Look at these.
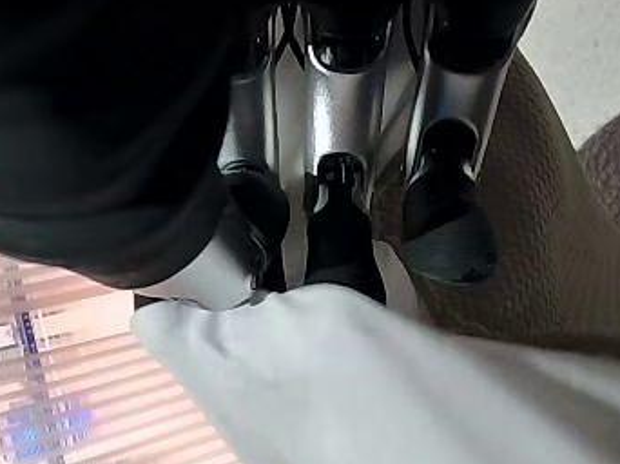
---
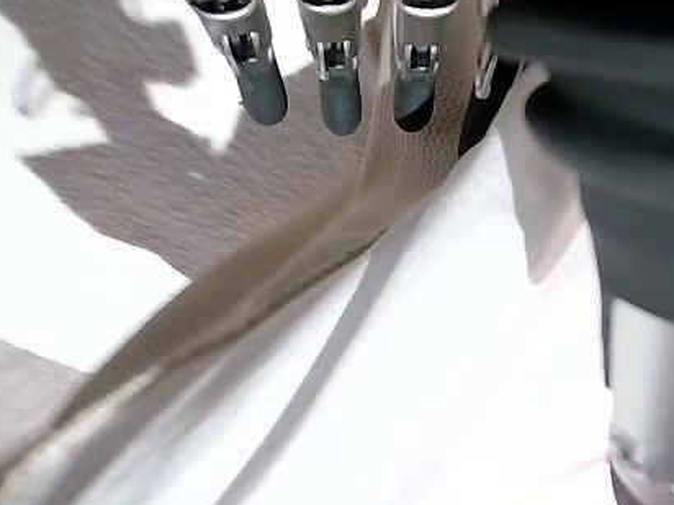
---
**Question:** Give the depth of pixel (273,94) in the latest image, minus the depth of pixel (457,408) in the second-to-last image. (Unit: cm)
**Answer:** 3.2 centimeters

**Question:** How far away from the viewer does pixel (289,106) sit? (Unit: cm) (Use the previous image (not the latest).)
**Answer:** About 13.3 centimeters

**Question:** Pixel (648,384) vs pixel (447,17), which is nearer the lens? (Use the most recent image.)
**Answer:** Pixel (648,384)

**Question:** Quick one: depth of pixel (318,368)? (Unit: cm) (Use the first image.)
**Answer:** About 12.3 centimeters

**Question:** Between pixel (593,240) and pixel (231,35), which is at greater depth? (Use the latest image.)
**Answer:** Pixel (231,35)

